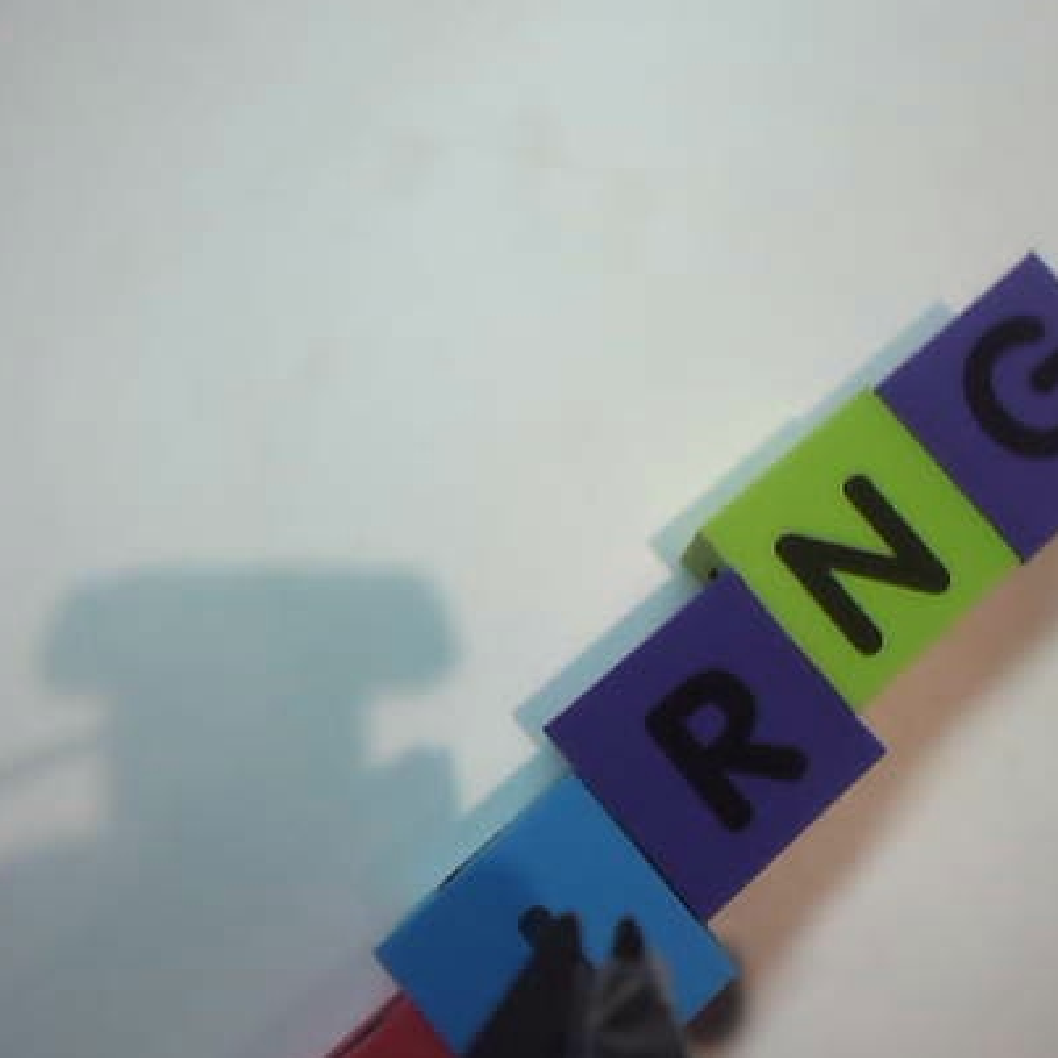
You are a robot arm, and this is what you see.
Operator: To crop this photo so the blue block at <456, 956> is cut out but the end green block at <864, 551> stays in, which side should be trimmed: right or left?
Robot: left
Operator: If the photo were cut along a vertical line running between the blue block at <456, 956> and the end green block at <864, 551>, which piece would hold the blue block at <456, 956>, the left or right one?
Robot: left
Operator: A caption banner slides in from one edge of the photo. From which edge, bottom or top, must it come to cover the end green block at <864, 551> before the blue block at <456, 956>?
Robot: top
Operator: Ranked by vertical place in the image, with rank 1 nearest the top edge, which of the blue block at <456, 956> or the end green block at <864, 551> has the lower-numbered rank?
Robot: the end green block
